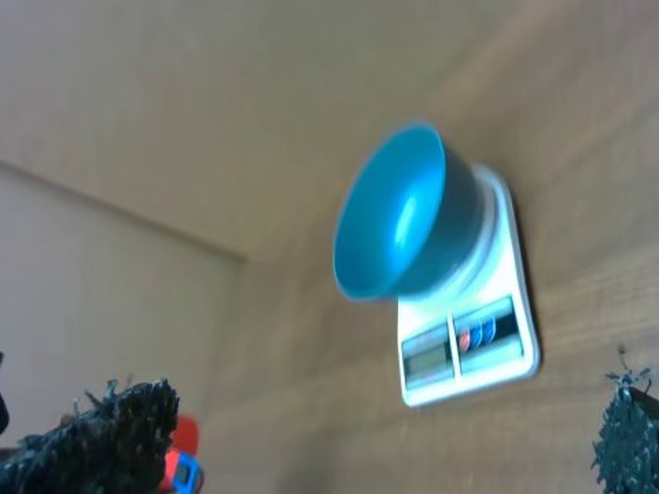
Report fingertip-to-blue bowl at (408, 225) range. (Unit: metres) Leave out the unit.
0.384

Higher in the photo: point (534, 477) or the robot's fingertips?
The robot's fingertips.

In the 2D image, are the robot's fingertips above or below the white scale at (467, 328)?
Below.

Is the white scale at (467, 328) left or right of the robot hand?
right

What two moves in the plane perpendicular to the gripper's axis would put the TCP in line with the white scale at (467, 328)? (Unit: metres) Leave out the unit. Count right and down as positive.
(0.061, 0.152)

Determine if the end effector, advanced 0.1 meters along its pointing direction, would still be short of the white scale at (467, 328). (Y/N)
Y.

